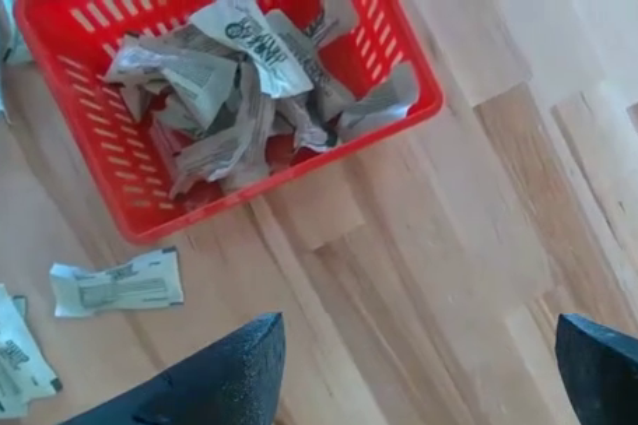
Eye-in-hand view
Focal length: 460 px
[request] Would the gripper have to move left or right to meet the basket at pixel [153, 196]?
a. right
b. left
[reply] b.
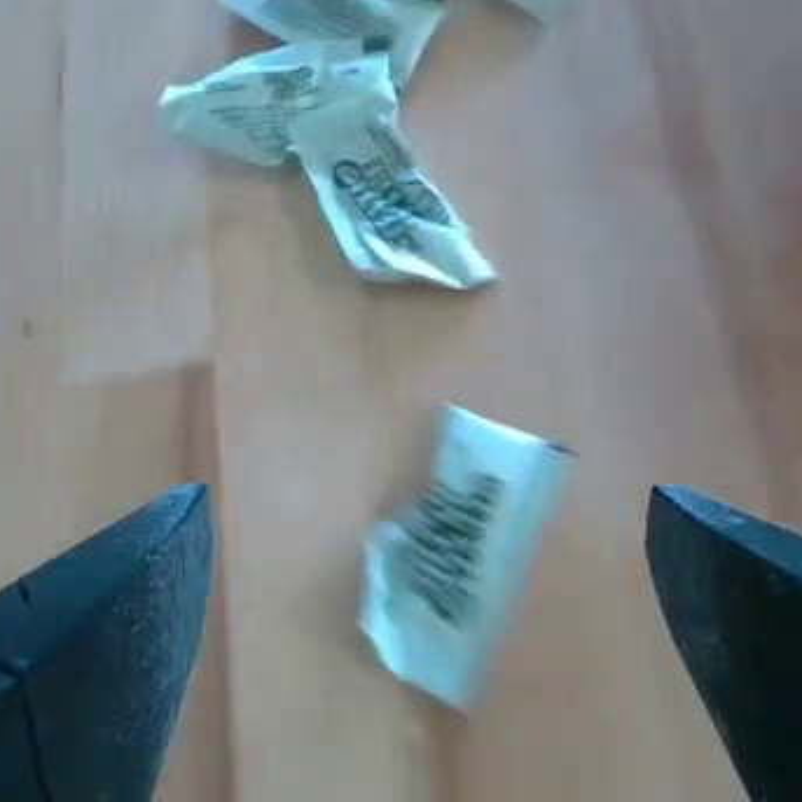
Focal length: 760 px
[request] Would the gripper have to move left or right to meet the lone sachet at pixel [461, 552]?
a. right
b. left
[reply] a.
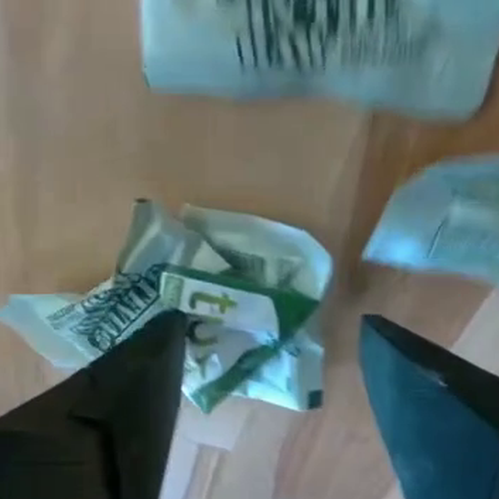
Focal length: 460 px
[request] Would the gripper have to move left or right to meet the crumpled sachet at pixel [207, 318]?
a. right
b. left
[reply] b.
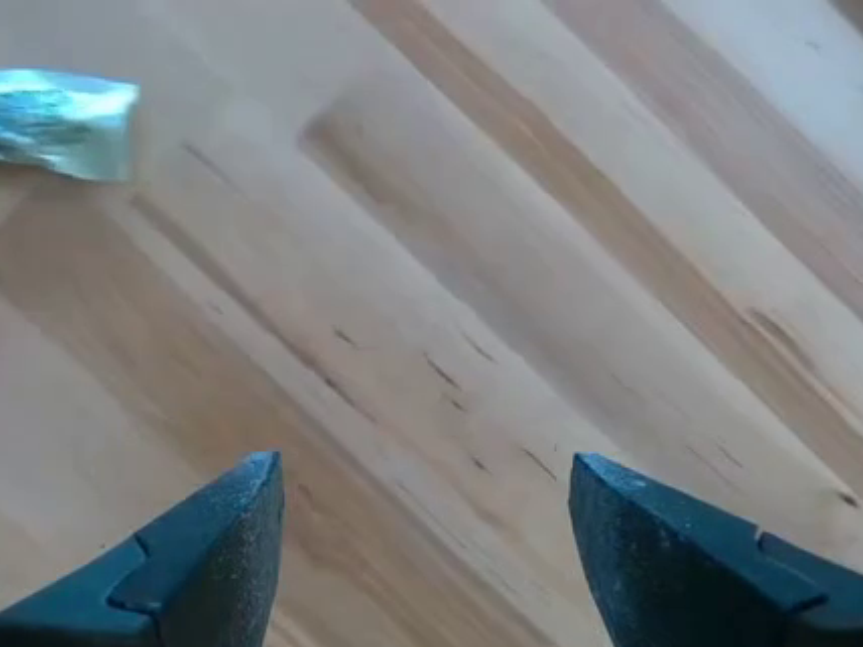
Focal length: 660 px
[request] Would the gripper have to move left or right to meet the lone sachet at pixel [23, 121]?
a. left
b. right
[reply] a.
